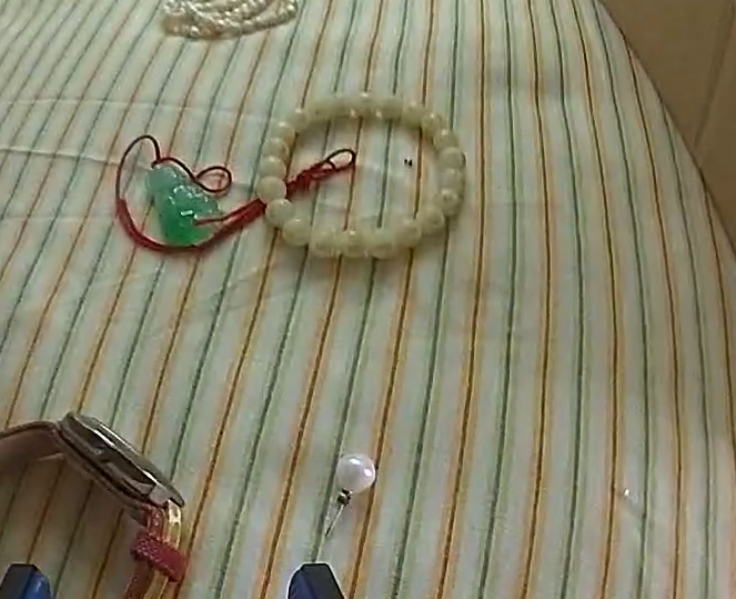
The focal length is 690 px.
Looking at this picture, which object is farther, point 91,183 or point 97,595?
point 91,183

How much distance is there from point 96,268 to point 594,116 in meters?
0.160

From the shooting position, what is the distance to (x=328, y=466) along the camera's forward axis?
15.0 cm

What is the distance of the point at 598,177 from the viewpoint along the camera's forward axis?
0.195 m

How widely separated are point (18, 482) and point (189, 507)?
4.4 centimetres

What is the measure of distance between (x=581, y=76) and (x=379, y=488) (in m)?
0.155

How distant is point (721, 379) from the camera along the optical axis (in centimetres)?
16.4

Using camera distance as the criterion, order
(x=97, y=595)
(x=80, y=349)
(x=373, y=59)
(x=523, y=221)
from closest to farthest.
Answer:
(x=97, y=595), (x=80, y=349), (x=523, y=221), (x=373, y=59)

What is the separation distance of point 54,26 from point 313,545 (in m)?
0.216

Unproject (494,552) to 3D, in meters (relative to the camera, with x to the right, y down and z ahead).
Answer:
(0.030, 0.053, 0.141)

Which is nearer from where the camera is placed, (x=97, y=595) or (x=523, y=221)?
(x=97, y=595)

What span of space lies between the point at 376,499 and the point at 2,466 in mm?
88

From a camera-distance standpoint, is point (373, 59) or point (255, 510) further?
point (373, 59)

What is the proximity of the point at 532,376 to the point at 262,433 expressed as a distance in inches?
2.61

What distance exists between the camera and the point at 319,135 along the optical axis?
0.655 ft

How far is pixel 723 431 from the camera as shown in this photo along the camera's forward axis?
15.7cm

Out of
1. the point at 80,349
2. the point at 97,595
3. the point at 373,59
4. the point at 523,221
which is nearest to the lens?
the point at 97,595

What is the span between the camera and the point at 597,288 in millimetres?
175

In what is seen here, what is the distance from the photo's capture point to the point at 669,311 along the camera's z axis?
6.83 inches

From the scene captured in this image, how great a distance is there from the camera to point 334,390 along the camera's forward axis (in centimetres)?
15.9

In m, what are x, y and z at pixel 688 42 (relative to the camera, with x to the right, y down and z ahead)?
(0.102, -0.079, 0.182)

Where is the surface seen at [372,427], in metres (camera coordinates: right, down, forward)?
(0.001, 0.029, 0.155)

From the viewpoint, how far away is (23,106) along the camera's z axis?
209mm
